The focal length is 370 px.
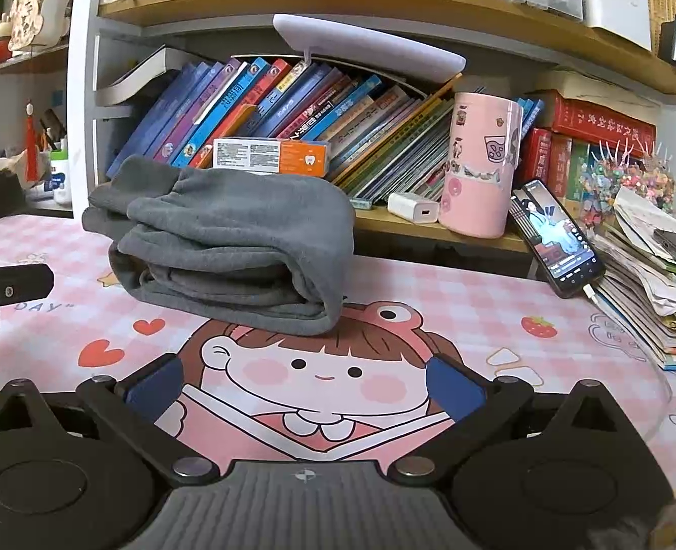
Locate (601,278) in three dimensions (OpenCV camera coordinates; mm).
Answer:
(323, 6, 379)

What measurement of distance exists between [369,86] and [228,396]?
0.409 metres

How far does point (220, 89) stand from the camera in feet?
1.544

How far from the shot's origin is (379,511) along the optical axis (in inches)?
1.88

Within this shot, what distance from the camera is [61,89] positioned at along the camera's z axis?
0.687 m

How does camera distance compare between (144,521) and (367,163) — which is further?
(367,163)

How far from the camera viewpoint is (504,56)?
18.45 inches

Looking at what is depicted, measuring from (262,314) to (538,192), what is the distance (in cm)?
39.2

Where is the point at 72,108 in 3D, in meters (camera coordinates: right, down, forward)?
(-0.381, -0.243, 0.409)

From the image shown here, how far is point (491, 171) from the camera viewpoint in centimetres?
38.8

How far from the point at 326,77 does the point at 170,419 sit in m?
0.438

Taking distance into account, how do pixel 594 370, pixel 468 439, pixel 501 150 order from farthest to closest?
1. pixel 501 150
2. pixel 594 370
3. pixel 468 439

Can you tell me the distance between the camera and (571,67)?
1.369 feet

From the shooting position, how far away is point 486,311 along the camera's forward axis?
340mm

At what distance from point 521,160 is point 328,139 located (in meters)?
0.270

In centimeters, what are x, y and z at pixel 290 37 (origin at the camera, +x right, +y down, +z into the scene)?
(-4.9, -27.6, 37.5)

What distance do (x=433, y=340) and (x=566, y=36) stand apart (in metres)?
0.420

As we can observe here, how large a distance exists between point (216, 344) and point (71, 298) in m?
0.154

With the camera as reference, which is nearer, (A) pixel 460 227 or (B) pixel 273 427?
(B) pixel 273 427

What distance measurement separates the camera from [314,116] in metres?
0.471

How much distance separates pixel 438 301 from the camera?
13.70 inches

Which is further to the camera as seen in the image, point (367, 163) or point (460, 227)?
point (367, 163)

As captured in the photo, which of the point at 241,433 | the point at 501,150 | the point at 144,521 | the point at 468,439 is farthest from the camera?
the point at 501,150
